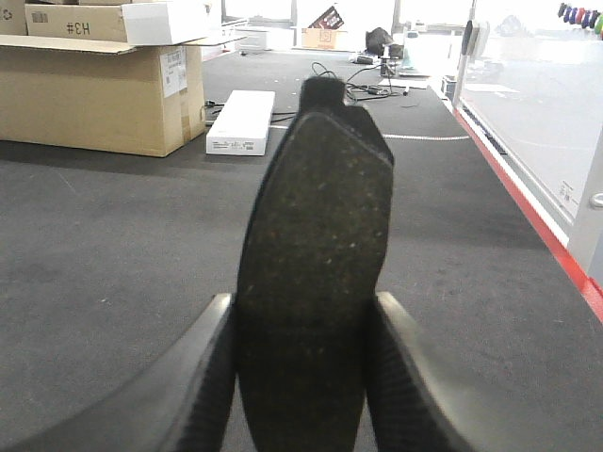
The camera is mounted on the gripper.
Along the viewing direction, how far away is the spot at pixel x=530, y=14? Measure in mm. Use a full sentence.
From the lens, the spot at pixel x=530, y=14 is about 1073 millimeters away.
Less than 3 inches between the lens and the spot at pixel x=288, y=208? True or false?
false
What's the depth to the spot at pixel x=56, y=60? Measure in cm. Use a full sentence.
Along the camera's viewing axis, the spot at pixel x=56, y=60 is 102.2 centimeters out.
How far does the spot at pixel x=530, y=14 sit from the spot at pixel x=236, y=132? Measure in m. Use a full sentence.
The segment joining the spot at pixel x=236, y=132 and the spot at pixel x=530, y=14 has a length of 0.731 meters.
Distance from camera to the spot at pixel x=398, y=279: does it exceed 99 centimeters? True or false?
false
